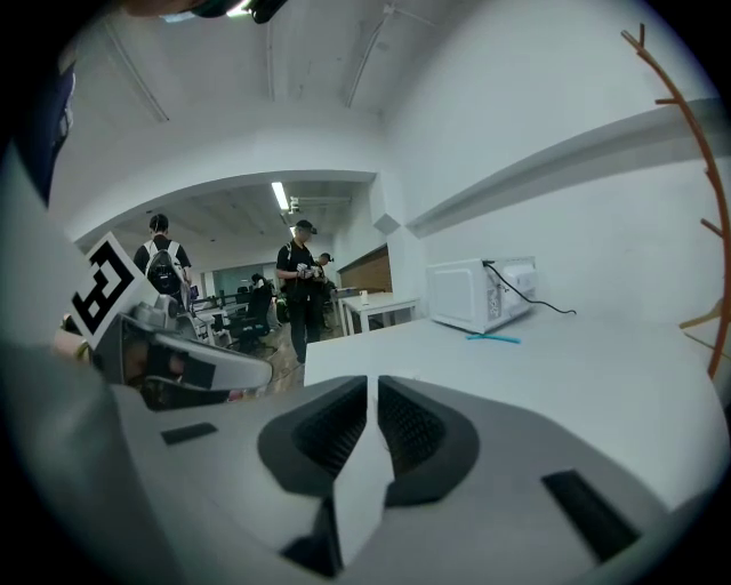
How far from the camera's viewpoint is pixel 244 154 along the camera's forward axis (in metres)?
1.224

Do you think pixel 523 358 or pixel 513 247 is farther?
pixel 513 247

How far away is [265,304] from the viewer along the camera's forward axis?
241.0 cm

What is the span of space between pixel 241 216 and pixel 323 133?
434.2cm

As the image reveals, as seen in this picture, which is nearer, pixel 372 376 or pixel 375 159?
pixel 372 376

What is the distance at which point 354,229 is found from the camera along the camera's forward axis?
3677mm

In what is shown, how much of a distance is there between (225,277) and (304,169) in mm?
5145

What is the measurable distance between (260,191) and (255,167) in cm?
275.4

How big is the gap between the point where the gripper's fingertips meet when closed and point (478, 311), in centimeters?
52.1

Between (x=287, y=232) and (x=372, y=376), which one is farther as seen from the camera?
(x=287, y=232)

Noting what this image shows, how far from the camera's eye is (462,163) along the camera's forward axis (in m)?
0.875

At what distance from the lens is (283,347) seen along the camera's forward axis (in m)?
2.621

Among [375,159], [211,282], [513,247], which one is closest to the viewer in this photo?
[513,247]

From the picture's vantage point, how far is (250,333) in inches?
87.02

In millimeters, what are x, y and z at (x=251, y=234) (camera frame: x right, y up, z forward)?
(-3710, 1791, 4764)

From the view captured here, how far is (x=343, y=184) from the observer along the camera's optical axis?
3.478 meters

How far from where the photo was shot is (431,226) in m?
1.499

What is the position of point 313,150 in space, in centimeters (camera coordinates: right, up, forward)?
(-55.7, 143.6, 143.3)

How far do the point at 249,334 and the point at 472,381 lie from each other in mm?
2779

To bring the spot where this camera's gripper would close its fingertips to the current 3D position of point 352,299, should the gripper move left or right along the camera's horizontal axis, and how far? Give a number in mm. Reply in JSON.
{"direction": "left", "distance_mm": 165}

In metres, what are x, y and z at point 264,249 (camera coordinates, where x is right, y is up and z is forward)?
(-3.276, 1.303, 4.903)

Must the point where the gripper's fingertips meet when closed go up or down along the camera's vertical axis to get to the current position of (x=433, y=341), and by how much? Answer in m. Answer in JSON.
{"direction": "down", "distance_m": 0.114}

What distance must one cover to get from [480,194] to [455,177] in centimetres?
20.3

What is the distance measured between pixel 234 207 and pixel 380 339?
529.0 cm

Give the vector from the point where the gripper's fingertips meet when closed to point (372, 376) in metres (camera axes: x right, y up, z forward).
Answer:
(0.018, -0.151, 0.278)

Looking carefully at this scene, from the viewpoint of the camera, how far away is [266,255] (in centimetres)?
493.0

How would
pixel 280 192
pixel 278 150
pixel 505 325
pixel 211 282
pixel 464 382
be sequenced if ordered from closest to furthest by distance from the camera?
pixel 464 382 < pixel 505 325 < pixel 278 150 < pixel 280 192 < pixel 211 282
